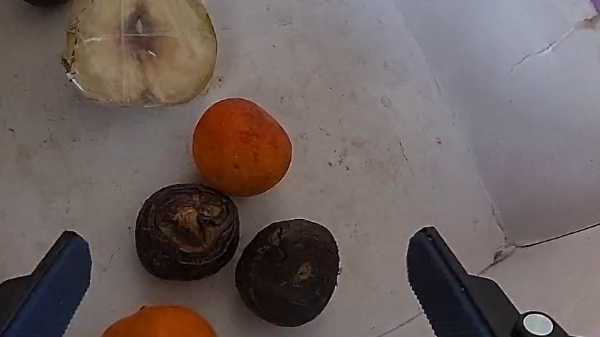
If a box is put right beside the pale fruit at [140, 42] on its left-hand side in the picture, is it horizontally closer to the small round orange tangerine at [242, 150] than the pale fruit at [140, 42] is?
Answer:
no
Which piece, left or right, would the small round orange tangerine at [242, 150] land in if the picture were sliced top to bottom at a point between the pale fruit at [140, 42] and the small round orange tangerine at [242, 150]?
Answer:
right
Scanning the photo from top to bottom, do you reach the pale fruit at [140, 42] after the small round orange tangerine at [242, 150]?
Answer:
no
